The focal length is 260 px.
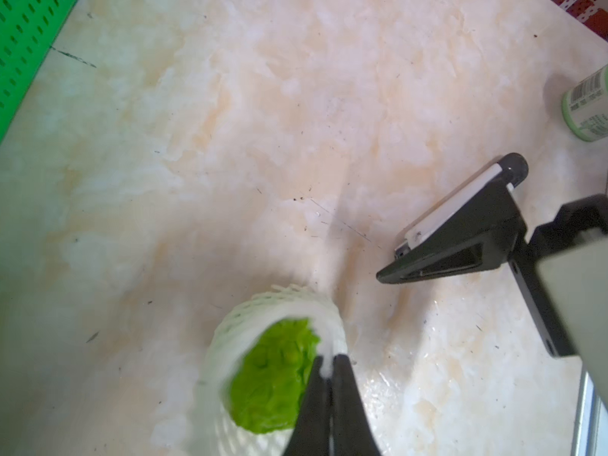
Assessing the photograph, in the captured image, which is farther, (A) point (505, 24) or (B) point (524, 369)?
(A) point (505, 24)

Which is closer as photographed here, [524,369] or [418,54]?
[524,369]

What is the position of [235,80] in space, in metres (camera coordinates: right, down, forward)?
(-0.054, -0.111, 0.211)

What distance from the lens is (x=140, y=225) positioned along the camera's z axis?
0.606 feet

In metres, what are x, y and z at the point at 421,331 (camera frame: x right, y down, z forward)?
(0.093, 0.077, 0.195)

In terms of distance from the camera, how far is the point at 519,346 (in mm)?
203

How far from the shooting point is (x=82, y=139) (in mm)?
190

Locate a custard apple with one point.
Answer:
(272, 379)

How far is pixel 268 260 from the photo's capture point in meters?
0.19

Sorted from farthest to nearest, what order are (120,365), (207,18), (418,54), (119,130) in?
(418,54) → (207,18) → (119,130) → (120,365)

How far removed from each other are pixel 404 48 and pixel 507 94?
119mm

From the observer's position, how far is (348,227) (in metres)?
0.20

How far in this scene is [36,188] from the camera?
0.18 m

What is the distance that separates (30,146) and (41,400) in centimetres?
14.6

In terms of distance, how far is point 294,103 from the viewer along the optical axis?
0.21 m

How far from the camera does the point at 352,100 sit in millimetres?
222

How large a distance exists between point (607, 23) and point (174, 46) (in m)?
0.54

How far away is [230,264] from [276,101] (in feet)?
0.42
